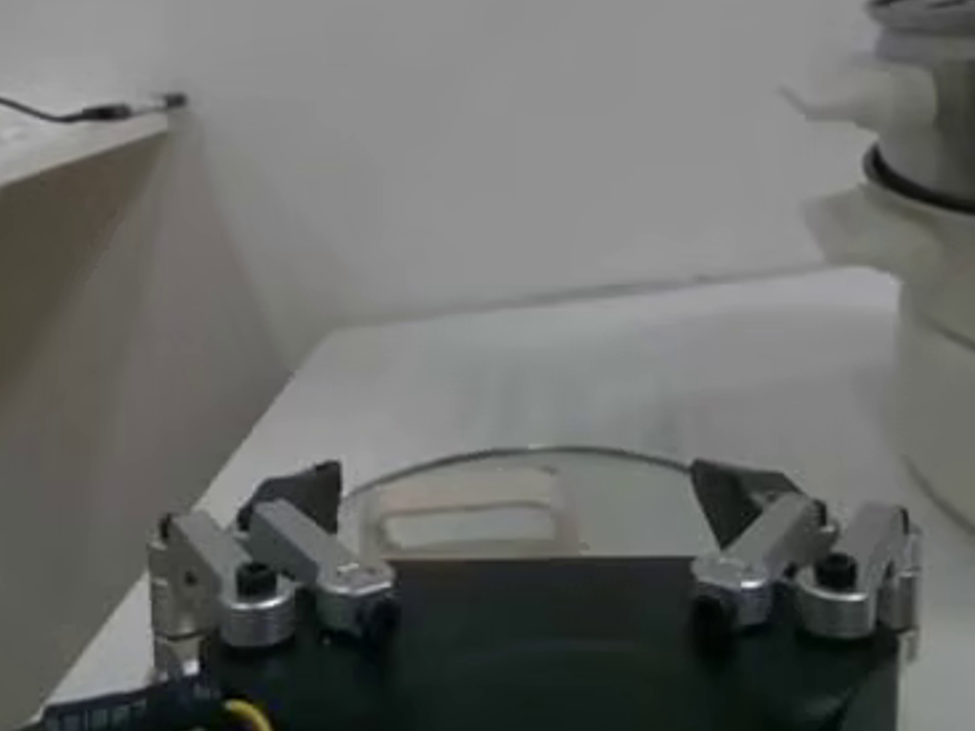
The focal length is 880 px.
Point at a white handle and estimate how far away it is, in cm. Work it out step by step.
Position in the image: (875, 94)
Opposite edges: (810, 83), (935, 108)
Size in pixels = √((935 − 810)² + (108 − 83)²) = 127 px
Real size ≈ 4.8 cm
Depth = focal length × real size / size in pixels = 880 × 4.8 / 127 = 33.3 cm
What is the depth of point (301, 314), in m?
0.774
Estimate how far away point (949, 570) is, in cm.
34.8
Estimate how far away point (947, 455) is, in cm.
36.2
